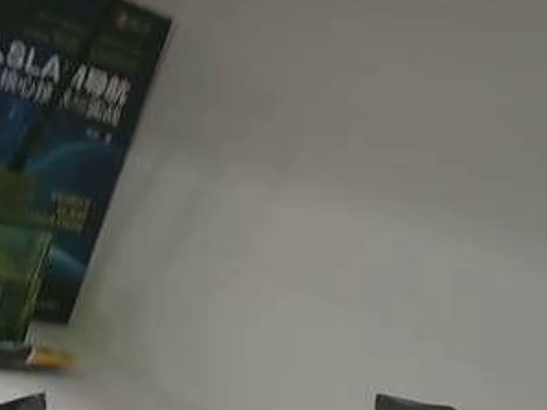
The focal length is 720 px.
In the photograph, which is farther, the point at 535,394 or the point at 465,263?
the point at 465,263

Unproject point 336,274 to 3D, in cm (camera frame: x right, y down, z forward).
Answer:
(3.7, 4.3, 44.3)

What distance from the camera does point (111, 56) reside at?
57.1cm

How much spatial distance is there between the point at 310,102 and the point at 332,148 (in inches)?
1.52

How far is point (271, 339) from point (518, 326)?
0.16 m

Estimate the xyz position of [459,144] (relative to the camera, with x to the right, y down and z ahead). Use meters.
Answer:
(0.099, -0.032, 0.407)

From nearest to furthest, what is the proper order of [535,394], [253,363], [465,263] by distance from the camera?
[535,394], [465,263], [253,363]

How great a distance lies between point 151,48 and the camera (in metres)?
0.59

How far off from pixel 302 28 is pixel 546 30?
16.5cm

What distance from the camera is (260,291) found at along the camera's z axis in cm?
47.9

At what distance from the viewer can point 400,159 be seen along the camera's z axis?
0.43 m

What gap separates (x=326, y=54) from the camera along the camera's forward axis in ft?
1.58

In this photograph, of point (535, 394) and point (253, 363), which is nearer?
point (535, 394)

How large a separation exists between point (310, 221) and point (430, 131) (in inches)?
3.67

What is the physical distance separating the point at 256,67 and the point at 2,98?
0.19 metres

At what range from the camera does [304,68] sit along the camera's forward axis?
49.1 cm

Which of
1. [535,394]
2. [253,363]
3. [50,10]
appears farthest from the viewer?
[50,10]

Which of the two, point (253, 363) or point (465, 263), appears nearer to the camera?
point (465, 263)

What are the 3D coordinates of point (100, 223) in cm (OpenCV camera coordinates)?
(-14.9, 1.6, 61.0)

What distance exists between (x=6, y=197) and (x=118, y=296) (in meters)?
0.14

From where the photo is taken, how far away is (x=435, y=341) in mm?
393

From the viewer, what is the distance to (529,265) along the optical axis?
0.37m

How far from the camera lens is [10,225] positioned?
46.5 centimetres
